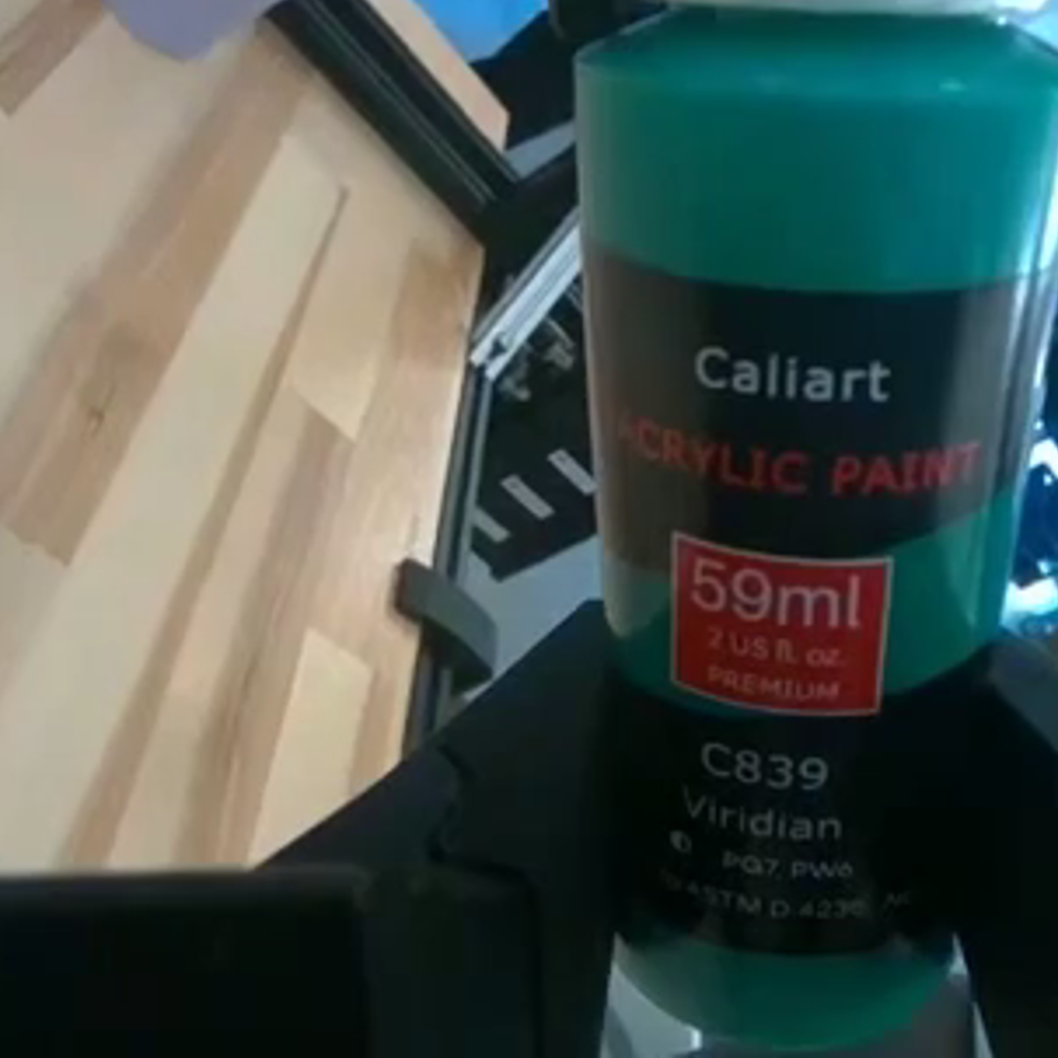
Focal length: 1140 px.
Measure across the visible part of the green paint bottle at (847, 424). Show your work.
True span ≈ 3.0 cm
Edge pixels: (595, 424), (1028, 424)
Apparent span = 1028 − 595 = 433 px
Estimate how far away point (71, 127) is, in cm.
43.2
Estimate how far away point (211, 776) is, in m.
0.35
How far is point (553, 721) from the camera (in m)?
0.08
